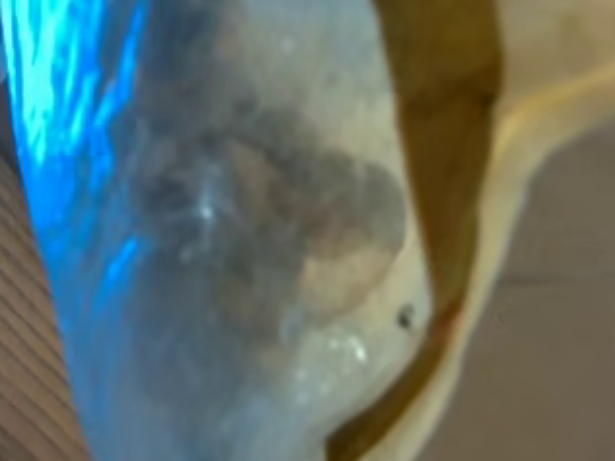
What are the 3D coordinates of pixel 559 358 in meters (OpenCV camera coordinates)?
(0.103, 0.053, 0.273)

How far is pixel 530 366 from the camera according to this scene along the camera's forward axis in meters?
0.281

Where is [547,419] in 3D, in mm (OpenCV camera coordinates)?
(108, 85, 300)

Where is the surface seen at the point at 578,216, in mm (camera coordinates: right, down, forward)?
(93, -5, 227)

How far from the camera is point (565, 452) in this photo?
12.27 inches

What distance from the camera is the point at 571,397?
28.6 cm

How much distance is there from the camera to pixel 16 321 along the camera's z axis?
0.247 metres

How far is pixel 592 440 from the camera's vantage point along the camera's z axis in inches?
11.87

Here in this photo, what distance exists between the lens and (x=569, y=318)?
0.845 ft

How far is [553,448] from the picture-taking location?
1.023ft

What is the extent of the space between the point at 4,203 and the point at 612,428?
0.909ft

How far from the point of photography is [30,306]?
254 mm

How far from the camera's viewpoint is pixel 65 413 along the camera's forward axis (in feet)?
0.872

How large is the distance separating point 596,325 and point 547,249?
4.2cm
